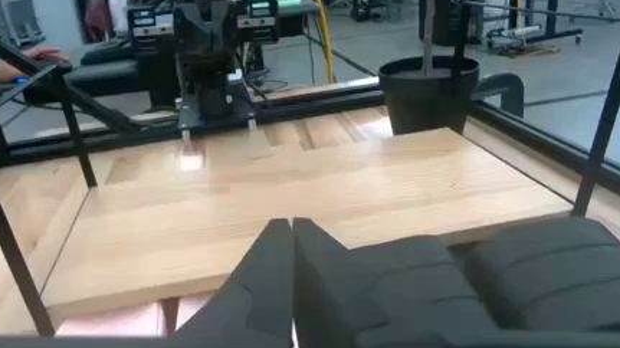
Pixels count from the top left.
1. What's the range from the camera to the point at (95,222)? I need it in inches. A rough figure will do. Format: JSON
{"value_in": 16}
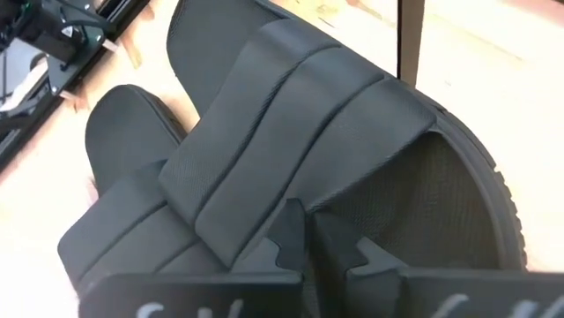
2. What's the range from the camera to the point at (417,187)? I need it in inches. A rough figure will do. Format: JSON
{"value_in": 4}
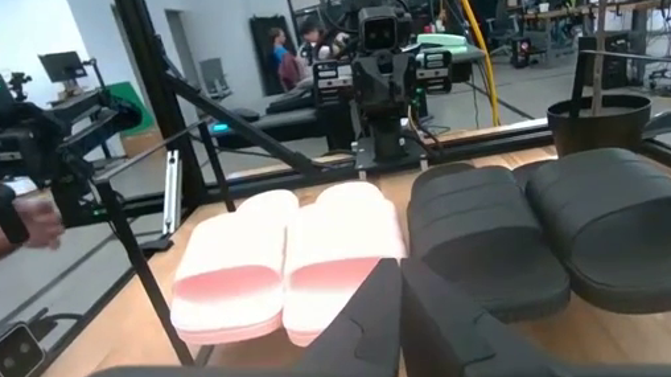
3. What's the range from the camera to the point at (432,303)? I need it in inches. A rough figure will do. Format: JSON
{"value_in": 3}
